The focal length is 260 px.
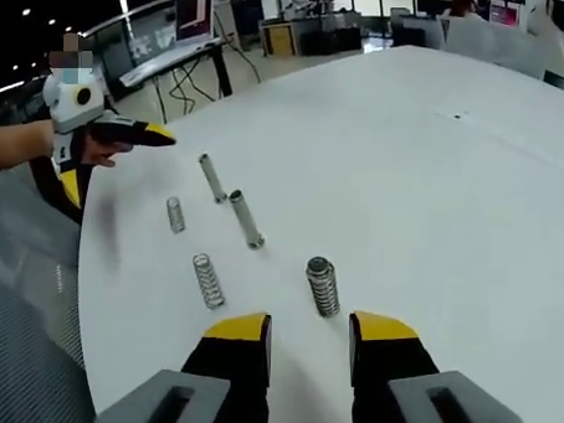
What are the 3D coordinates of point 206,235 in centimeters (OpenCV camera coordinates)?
(-7.6, 2.4, 25.8)

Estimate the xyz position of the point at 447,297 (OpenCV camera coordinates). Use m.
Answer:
(0.117, 0.063, 0.154)

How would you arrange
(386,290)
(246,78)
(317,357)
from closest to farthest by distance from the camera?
(317,357) < (386,290) < (246,78)

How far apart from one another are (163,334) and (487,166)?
37.7 centimetres

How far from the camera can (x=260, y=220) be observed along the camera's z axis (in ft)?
0.843

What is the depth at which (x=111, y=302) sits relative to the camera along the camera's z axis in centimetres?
21.5

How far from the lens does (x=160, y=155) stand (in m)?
0.439

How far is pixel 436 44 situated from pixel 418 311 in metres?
4.818

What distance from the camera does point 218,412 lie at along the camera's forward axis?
5.0cm

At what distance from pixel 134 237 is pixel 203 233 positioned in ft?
0.328

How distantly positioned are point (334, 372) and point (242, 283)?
0.101m

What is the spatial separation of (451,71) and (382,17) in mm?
5263

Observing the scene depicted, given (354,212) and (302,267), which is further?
(354,212)

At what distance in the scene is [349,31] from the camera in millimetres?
4202

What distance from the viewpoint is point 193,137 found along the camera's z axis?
466 millimetres

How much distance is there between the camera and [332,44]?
14.108 ft

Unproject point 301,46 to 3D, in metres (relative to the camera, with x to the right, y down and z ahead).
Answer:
(0.325, -3.181, 4.359)

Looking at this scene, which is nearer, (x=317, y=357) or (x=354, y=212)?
(x=317, y=357)

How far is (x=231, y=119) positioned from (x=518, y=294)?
512mm

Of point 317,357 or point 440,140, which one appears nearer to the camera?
point 317,357

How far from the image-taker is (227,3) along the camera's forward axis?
4.288m

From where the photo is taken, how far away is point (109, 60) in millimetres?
3924

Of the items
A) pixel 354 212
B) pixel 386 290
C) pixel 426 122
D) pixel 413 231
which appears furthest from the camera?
pixel 426 122
